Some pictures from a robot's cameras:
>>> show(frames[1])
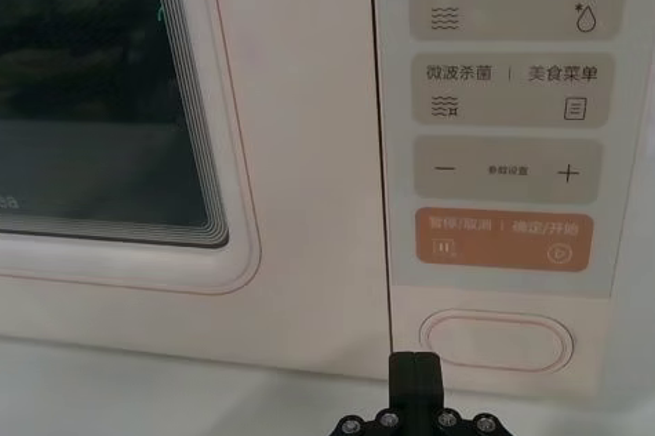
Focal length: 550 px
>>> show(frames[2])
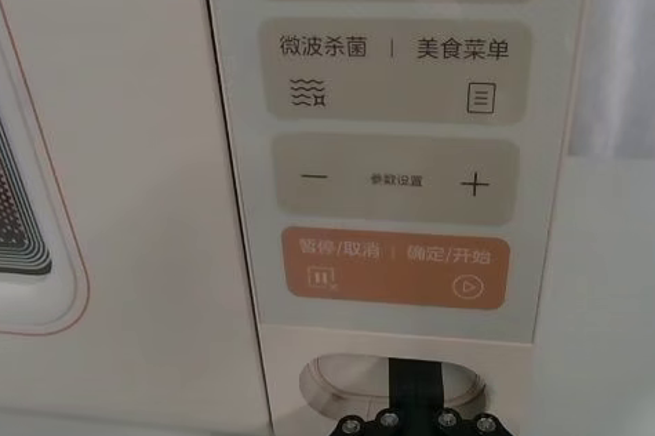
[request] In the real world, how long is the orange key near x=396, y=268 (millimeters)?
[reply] The span of the orange key near x=396, y=268 along its longest direction is 59 mm.
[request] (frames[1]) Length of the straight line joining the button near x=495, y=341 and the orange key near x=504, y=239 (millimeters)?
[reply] Going straight from the button near x=495, y=341 to the orange key near x=504, y=239 covers 47 mm.
